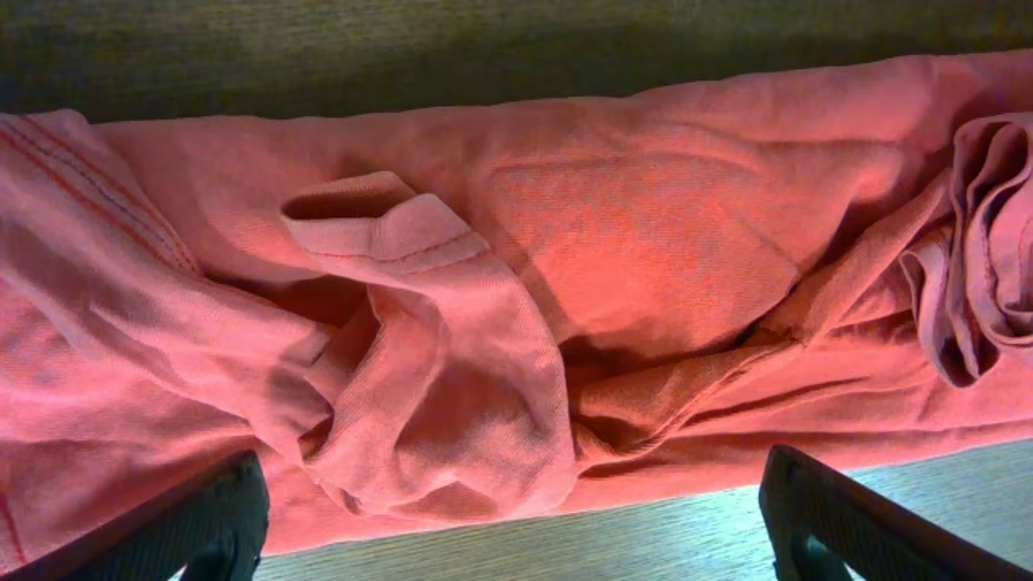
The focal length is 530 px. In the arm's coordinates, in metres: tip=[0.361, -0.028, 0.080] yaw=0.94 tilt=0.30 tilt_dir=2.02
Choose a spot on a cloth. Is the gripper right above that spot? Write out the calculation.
Cloth: at (510, 307)
Spot straight below the gripper: (485, 369)
Offset right in the picture ≈ 0.006 m
Offset up in the picture ≈ 0.021 m
Picture right, in the arm's axes = (cos(yaw), sin(yaw)) = (cos(0.94), sin(0.94)) = (0.590, 0.808)
Picture up, in the arm's axes = (-sin(yaw), cos(yaw)) = (-0.808, 0.590)
Move = offset right × picture right + offset up × picture up = 0.006 × (0.590, 0.808) + 0.021 × (-0.808, 0.590) = (-0.013, 0.017) m
Goal = tip + move = (0.361, -0.028) + (-0.013, 0.017) = (0.348, -0.011) m
Length of the move = √((-0.013)² + 0.017²) = 0.021 m
Lined up (within 0.02 m)? 0.021 ≥ 0.02, so no
